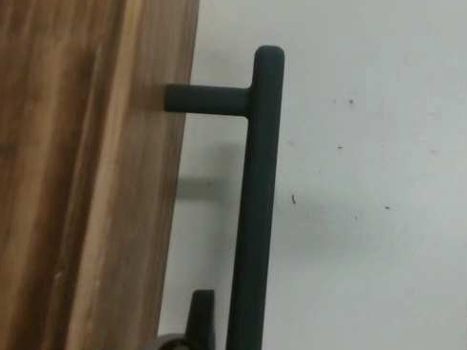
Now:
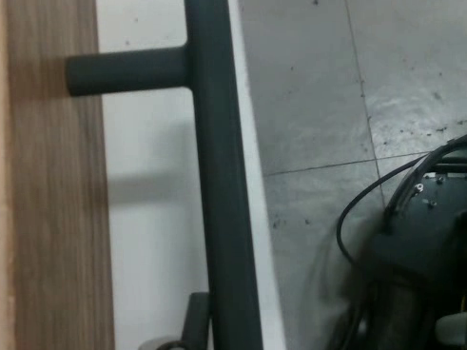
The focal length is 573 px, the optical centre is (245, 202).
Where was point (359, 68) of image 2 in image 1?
out of view
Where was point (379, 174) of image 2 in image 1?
out of view
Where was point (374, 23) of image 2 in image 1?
out of view
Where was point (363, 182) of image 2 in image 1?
out of view
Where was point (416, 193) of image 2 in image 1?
out of view
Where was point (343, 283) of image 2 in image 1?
out of view
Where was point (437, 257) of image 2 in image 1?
out of view
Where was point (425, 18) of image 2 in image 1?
out of view
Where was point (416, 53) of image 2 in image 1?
out of view
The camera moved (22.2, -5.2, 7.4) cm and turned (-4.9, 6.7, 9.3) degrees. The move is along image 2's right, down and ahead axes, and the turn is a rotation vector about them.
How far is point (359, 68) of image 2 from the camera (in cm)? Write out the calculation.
Match in image 1: out of view, so can't triangulate
Depth by eye ≈ 84.8 cm
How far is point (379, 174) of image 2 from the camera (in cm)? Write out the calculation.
Match in image 1: out of view, so can't triangulate
Depth by eye ≈ 81.8 cm
